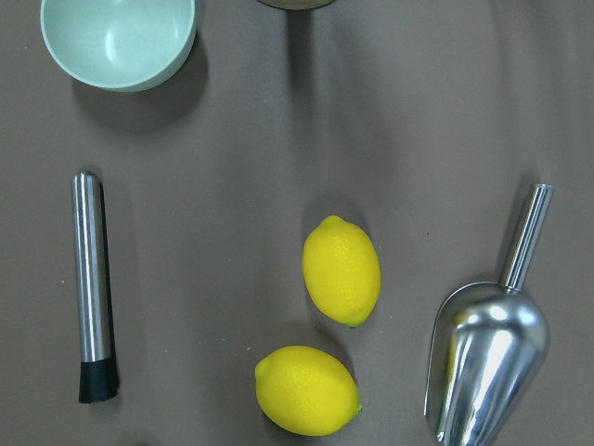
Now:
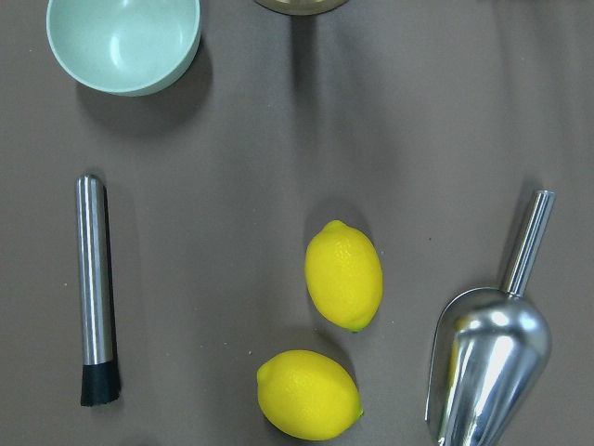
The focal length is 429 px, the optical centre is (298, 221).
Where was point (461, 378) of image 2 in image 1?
[460, 373]
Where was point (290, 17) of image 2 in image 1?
[286, 11]
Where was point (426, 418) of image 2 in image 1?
[425, 413]
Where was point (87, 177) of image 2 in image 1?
[83, 174]
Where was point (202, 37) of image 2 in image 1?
[198, 32]
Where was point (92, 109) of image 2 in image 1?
[87, 105]
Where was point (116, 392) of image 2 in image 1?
[114, 389]
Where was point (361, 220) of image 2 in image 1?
[359, 215]
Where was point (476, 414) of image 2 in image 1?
[475, 409]
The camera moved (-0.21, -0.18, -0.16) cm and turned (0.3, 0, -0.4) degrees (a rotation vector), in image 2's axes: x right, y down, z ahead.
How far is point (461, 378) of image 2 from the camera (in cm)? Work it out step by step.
In image 1: (460, 373)
Lens distortion: small
Without the rotation = (460, 373) rotated by (-0.3, 0, 0.4) degrees = (459, 377)
Disparity in x = 459 − 461 = -2 px, too small to triangulate
Depth ≈ 36.6 cm
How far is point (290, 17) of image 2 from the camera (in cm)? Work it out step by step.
In image 1: (286, 11)
Lens distortion: small
Without the rotation = (286, 11) rotated by (-0.3, 0, 0.4) degrees = (287, 14)
Disparity in x = 287 − 290 = -3 px, too small to triangulate
Depth ≈ 41.7 cm
